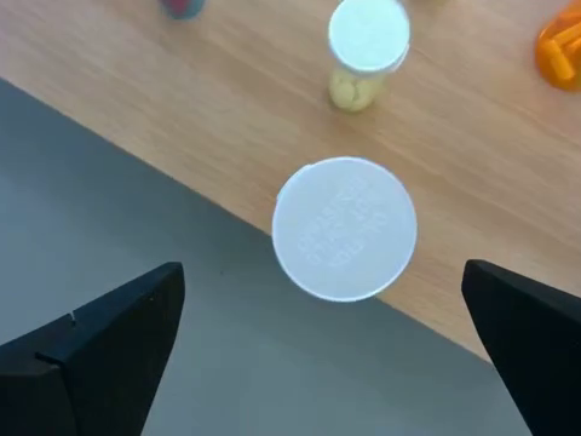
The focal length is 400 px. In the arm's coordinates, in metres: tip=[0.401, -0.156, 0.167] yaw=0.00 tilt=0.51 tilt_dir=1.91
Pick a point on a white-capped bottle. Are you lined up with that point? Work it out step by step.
White-capped bottle: pixel (345, 227)
Going straight down, the gripper lands at: (334, 281)
Offset right in the image: about 0.003 m
Offset up in the image: about 0.016 m
Image right, in the arm's axes = (cos(yaw), sin(yaw)) = (cos(0.00), sin(0.00)) = (1.000, 0.000)
Image up, in the arm's axes = (-sin(yaw), cos(yaw)) = (0.000, 1.000)
Move = offset right * image right + offset up * image up = 0.003 * (1.000, 0.000) + 0.016 * (0.000, 1.000) = (0.003, 0.016) m
Goal = tip + move = (0.401, -0.156) + (0.003, 0.016) = (0.404, -0.140) m
Length of the move = sqrt(0.003^2 + 0.016^2) = 0.016 m
Lined up (within 0.02 m)? 0.016 < 0.02, so yes
